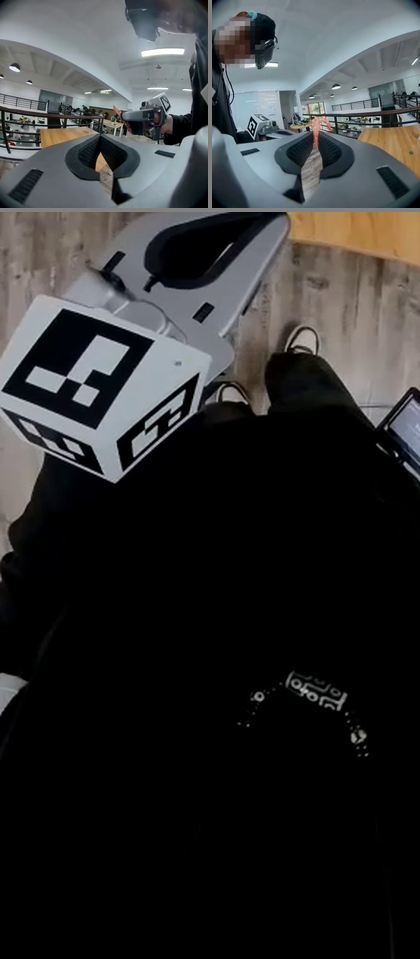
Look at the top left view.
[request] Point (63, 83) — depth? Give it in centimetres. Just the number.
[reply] 445.8
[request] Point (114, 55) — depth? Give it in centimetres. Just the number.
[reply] 178.9
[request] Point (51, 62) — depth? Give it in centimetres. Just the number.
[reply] 232.1
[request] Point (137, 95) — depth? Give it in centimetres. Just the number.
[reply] 366.1
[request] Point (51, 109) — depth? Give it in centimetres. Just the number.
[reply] 413.4
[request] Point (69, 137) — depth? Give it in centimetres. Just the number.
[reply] 68.7
